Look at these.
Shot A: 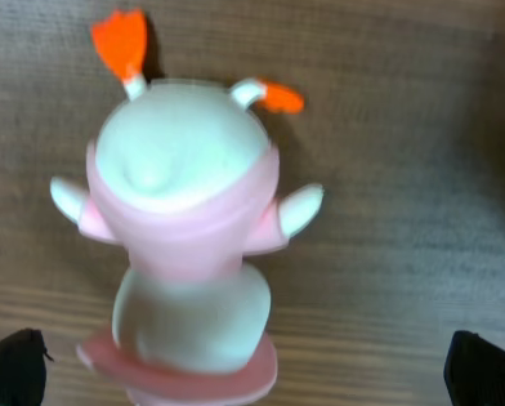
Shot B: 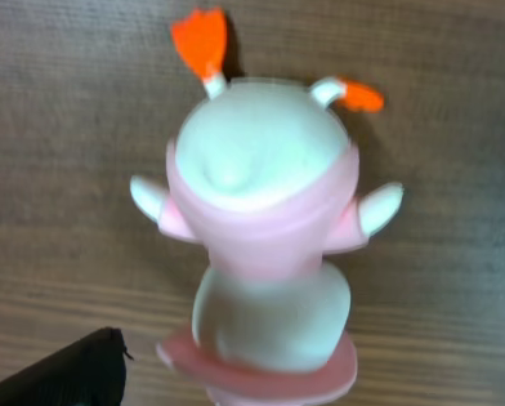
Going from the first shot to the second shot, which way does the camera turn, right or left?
Left.

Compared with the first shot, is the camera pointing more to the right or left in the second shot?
Left.

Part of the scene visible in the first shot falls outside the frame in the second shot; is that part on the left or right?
Right.

